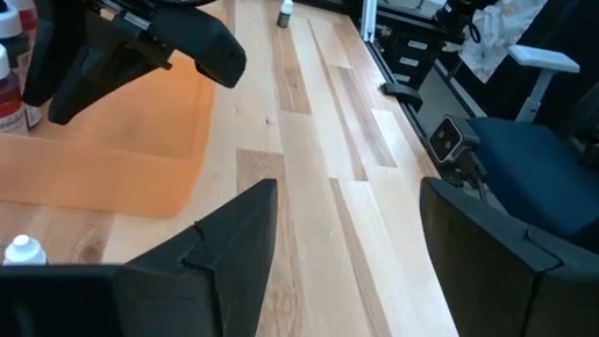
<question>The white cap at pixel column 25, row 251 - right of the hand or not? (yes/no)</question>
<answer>No.</answer>
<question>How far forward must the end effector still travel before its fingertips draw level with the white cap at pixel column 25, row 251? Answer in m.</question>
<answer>0.061 m.</answer>
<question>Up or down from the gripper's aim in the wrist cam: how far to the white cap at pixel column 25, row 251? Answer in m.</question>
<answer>Down 0.068 m.</answer>
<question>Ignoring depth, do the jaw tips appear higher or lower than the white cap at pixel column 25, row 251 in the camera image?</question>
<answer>Higher.</answer>
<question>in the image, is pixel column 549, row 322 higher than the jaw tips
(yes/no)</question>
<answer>No.</answer>
